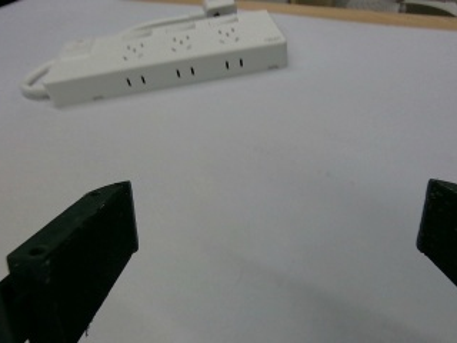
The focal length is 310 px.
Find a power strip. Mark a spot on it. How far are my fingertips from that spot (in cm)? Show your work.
Where the fingertips would meet: at (273, 189), depth: about 11.2 cm
Power strip: at (190, 52), depth: about 27.2 cm
Ahead = object depth - fingertip depth = 27.2 - 11.2 = 16.0 cm
Right of the fingertips: about -6.0 cm
Down from the fingertips: about -11.1 cm
Total distance = sqrt(ahead^2 + right^2 + down^2) = sqrt(16.0^2 + (-6.0)^2 + (-11.1)^2) = 20.4 cm
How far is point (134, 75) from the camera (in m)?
0.268
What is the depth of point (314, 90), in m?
0.254
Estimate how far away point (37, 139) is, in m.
0.244
